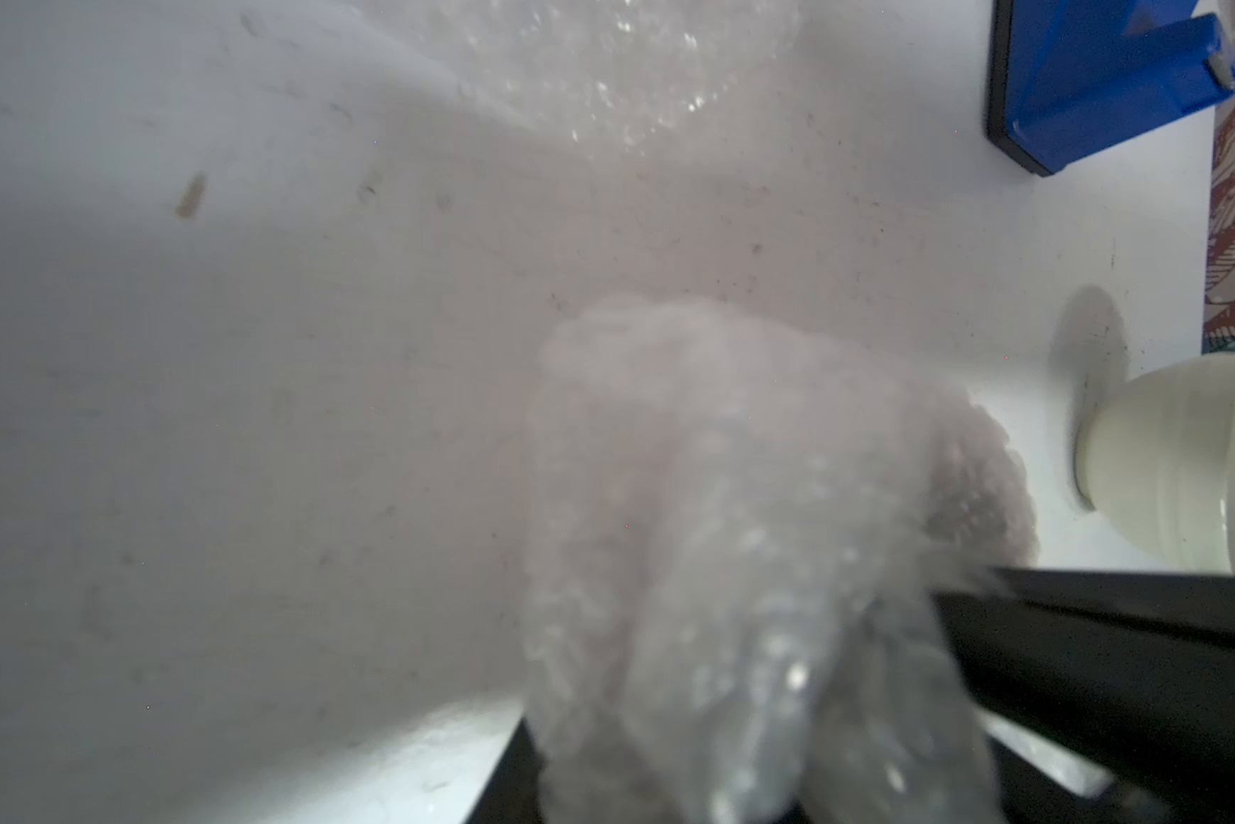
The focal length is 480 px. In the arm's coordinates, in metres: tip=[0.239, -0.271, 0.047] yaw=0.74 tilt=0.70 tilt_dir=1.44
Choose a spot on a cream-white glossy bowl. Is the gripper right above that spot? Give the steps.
Cream-white glossy bowl: pixel (1190, 462)
Spot straight below the gripper: (565, 621)
Error right in the picture ~ 0.301 m
Error up in the picture ~ 0.023 m
Picture right, in the arm's axes = (cos(yaw), sin(yaw)) = (cos(0.74), sin(0.74)) = (0.738, 0.674)
Picture up, in the arm's axes = (-sin(yaw), cos(yaw)) = (-0.674, 0.738)
Move = error right * picture right + error up * picture up = 0.301 * (0.738, 0.674) + 0.023 * (-0.674, 0.738) = (0.207, 0.220) m
New position = tip + move = (0.239, -0.271) + (0.207, 0.220) = (0.446, -0.051) m
Distance to move = sqrt(0.207**2 + 0.220**2) = 0.302 m
Lined up (within 0.02 m)? 0.302 >= 0.02, so no
